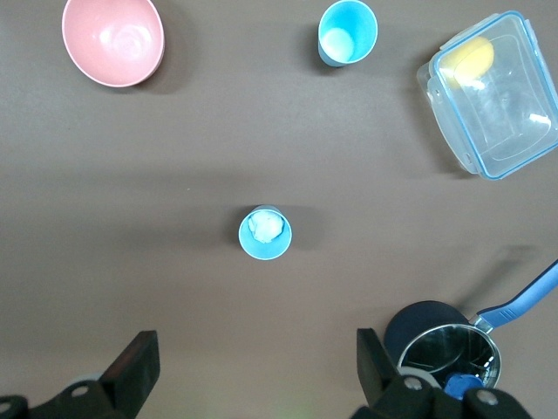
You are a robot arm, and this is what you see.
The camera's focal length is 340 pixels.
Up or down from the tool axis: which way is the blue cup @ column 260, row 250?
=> Down.
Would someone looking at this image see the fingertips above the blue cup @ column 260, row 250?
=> No.
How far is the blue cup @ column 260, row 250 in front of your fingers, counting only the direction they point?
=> ~35.7 centimeters.
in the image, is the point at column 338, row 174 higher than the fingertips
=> Yes.
